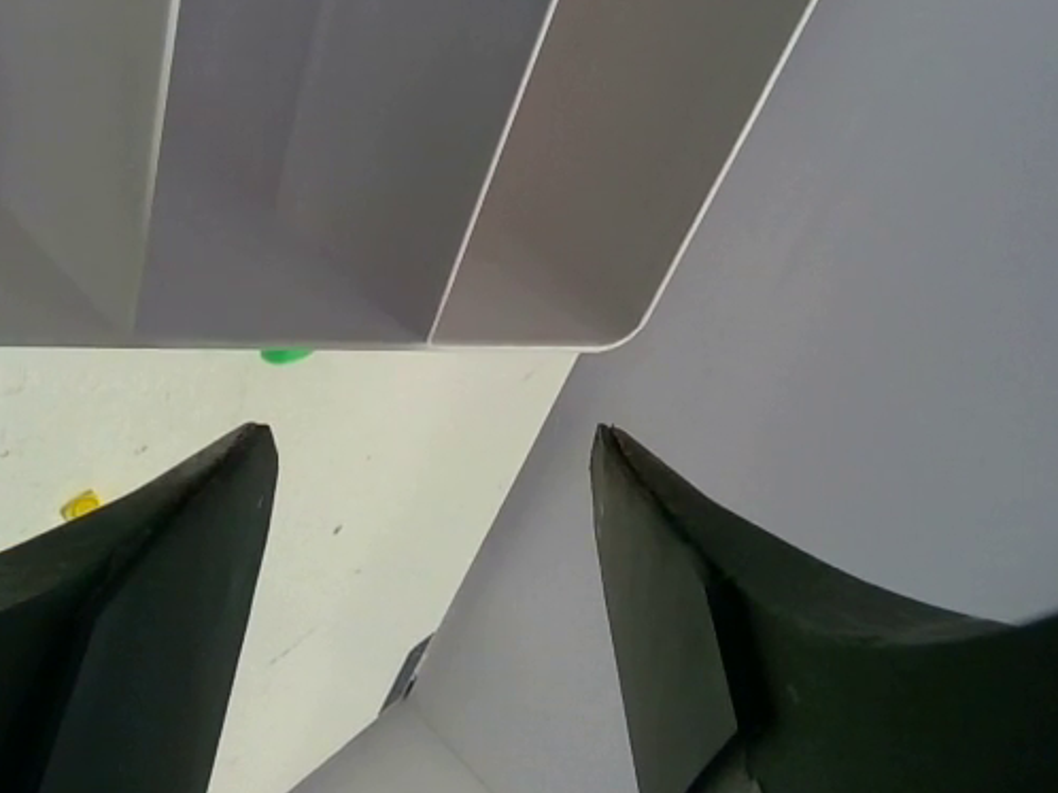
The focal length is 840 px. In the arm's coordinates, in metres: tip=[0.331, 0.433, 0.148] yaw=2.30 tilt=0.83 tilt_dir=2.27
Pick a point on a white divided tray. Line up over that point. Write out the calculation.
White divided tray: at (457, 132)
Going straight down, the gripper lands at: (55, 125)
Gap right in the image ≈ 0.030 m
Gap up in the image ≈ 0.037 m
Image right, in the arm's axes = (cos(yaw), sin(yaw)) = (cos(2.30), sin(2.30)) = (-0.666, 0.746)
Image up, in the arm's axes = (-sin(yaw), cos(yaw)) = (-0.746, -0.666)
Move = gap right × image right + gap up × image up = 0.030 × (-0.666, 0.746) + 0.037 × (-0.746, -0.666) = (-0.048, -0.002) m
Target = tip + move = (0.331, 0.433) + (-0.048, -0.002) = (0.283, 0.431) m
Length of the move = √((-0.048)² + (-0.002)²) = 0.048 m
Lined up to begin with (within 0.02 m)? 0.048 ≥ 0.02, so no
